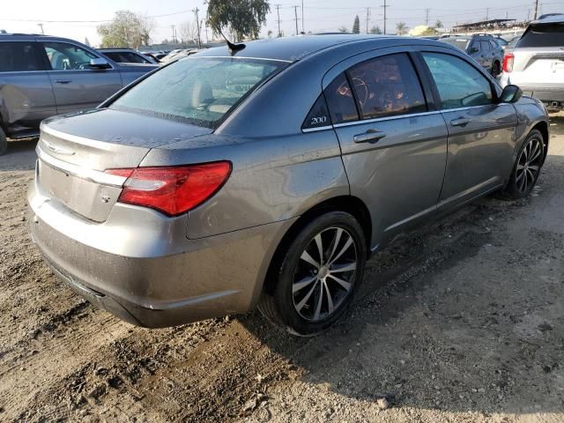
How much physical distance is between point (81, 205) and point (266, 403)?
52.7 inches

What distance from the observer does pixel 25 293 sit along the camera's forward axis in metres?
3.27

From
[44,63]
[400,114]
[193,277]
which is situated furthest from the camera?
[44,63]

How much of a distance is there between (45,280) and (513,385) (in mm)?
3113

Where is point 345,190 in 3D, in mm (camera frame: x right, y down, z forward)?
(367, -119, 2705)

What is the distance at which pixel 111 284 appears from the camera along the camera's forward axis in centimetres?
217

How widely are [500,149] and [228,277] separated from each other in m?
3.09

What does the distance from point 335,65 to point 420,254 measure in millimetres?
1820

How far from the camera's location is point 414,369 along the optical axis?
2.55 metres

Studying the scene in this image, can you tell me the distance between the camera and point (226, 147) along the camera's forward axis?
7.23 ft

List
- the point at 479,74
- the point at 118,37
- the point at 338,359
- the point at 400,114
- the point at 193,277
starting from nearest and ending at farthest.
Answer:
the point at 193,277
the point at 338,359
the point at 400,114
the point at 479,74
the point at 118,37

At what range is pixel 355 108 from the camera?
2855mm

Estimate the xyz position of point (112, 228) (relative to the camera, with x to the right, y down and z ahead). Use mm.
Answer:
(-774, 78, 2148)

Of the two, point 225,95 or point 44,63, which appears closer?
point 225,95

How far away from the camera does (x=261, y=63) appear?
285cm

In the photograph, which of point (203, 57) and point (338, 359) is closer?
point (338, 359)

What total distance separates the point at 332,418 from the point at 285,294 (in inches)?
25.8

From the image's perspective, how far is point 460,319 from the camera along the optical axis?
9.82ft

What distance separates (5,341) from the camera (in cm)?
277

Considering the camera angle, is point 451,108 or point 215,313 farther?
point 451,108

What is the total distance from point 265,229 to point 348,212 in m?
0.77

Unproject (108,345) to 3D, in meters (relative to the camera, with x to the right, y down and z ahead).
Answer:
(-1.01, 0.78, 2.73)

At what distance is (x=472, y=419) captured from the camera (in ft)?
7.31
